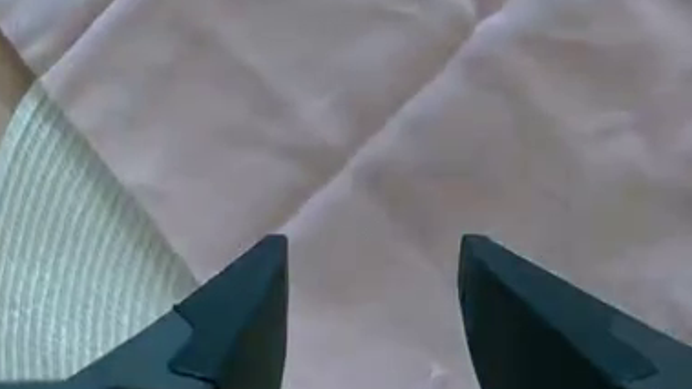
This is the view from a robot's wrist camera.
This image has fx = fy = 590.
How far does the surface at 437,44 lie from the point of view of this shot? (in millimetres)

211

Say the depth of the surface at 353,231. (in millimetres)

218

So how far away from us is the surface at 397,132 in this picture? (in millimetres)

215

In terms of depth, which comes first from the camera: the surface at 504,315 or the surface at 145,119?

surface at 504,315

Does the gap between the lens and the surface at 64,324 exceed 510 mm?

no

